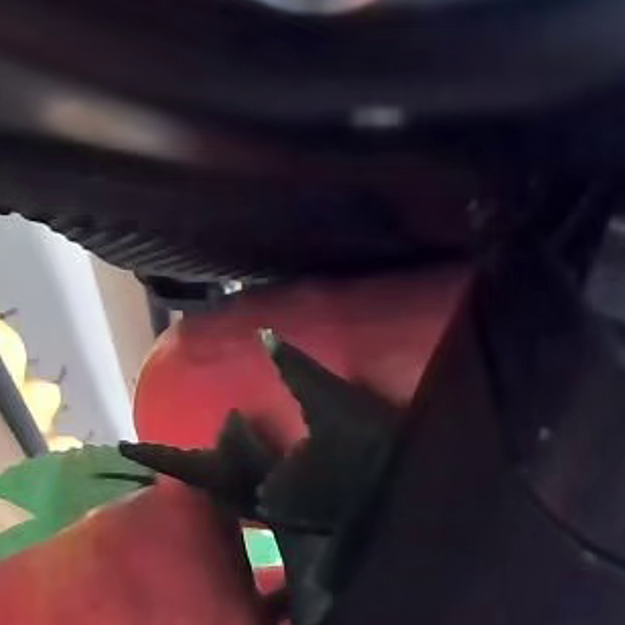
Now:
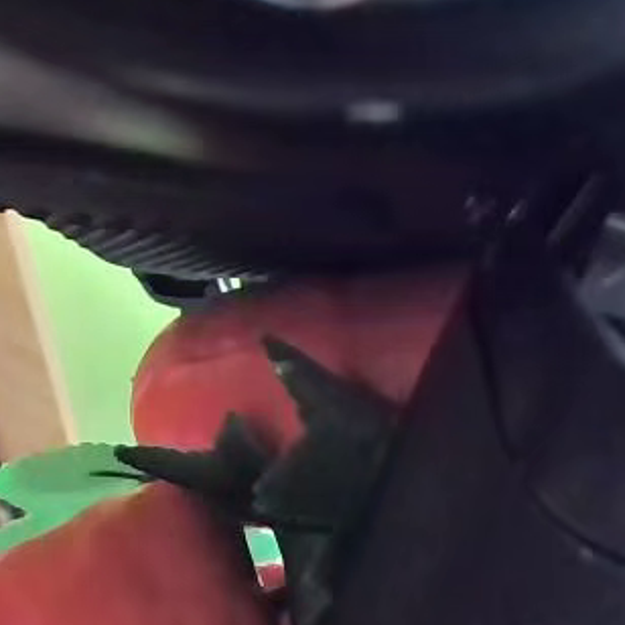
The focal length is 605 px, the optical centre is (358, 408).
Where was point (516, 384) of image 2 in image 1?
on the gripper
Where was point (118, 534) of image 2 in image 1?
on the gripper
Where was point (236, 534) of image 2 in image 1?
on the gripper
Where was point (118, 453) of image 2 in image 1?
on the gripper
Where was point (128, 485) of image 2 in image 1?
on the gripper
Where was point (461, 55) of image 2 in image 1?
on the gripper
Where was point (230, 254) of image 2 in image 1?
on the gripper
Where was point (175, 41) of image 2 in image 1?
on the gripper
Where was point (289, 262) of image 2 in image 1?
on the gripper
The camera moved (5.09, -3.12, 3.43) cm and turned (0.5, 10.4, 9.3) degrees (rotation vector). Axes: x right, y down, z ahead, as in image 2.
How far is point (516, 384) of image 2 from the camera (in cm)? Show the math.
Same point in image 1: it moves with the camera, so can't triangulate
Estimated depth ≈ 4.9 cm
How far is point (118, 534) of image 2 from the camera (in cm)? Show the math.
Same point in image 1: it moves with the camera, so can't triangulate
Estimated depth ≈ 6.4 cm
